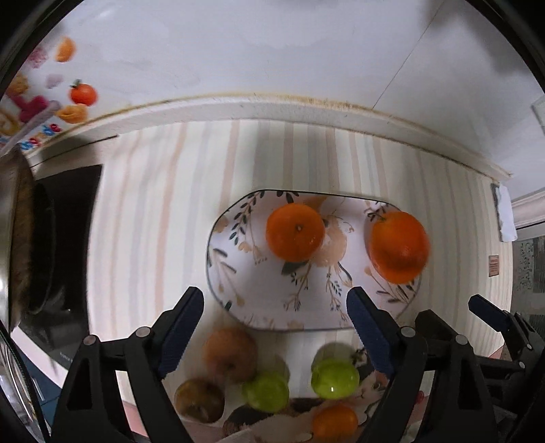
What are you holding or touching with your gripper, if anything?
Nothing, as far as I can see.
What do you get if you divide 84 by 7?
84 divided by 7 is 12.
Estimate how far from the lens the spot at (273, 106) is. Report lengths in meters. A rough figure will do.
0.25 m or so.
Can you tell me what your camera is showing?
It shows an oval plate with a floral pattern holding two orange-coloured fruits, with more round fruit-like items near my black gripper fingers, all on a pale striped surface.
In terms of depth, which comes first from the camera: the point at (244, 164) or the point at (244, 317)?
That's the point at (244, 317).
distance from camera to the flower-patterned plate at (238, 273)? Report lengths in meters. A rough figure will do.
The depth is 0.24 m.
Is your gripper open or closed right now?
It's open.
